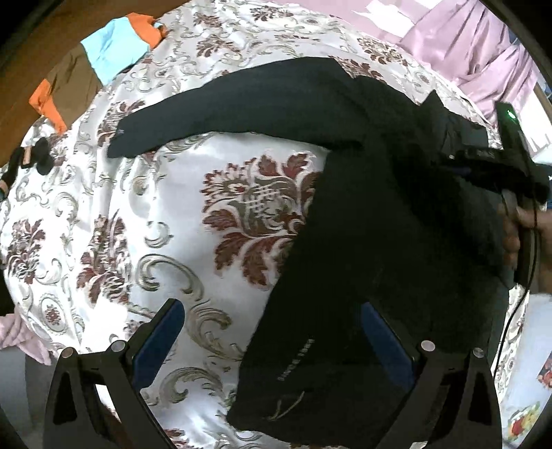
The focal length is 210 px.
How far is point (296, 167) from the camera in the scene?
22.3 centimetres

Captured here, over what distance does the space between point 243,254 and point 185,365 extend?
0.15m

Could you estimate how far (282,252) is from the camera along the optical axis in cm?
20.8

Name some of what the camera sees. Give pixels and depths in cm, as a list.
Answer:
- bedspread (145, 214): 18.6 cm

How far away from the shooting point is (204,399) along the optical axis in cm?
19.5

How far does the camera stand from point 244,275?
7.97 inches

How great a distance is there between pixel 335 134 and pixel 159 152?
243mm

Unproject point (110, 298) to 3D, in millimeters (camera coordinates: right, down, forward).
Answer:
(-216, 78, 216)

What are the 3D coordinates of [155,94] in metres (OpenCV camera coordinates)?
(-0.263, -0.329, 0.341)

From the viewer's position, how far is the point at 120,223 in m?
0.23

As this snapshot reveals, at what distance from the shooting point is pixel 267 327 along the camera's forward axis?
7.37 inches

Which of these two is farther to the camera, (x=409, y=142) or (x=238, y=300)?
(x=409, y=142)

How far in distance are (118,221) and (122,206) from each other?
2.3 centimetres

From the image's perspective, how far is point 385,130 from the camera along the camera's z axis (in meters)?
0.25

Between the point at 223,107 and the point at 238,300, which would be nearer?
the point at 238,300

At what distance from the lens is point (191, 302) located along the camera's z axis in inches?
7.69

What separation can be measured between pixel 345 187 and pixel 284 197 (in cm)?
6.7

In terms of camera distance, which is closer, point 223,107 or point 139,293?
point 139,293
